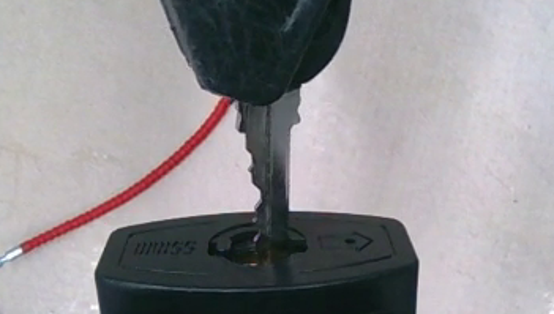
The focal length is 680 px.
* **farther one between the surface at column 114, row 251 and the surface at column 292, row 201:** The surface at column 292, row 201.
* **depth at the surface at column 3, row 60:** 34.9 centimetres.
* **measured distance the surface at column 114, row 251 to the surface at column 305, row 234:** 3.4 centimetres.
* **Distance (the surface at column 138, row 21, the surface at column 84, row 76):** 3.8 centimetres.
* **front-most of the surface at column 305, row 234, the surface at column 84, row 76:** The surface at column 305, row 234.
